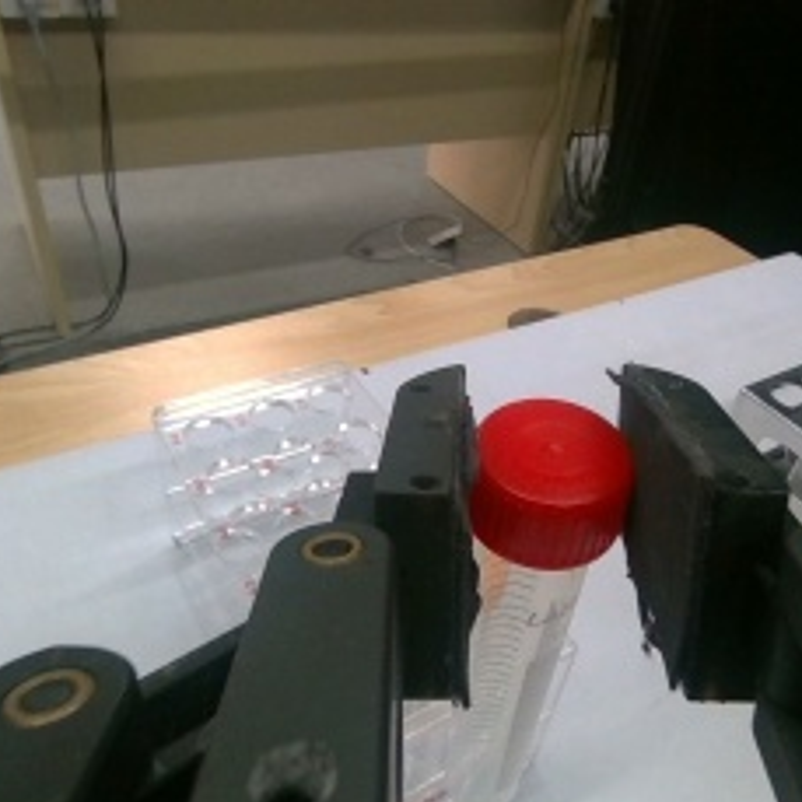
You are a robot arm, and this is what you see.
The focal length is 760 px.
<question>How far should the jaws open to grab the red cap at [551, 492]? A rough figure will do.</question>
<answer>Around 19 millimeters across.</answer>
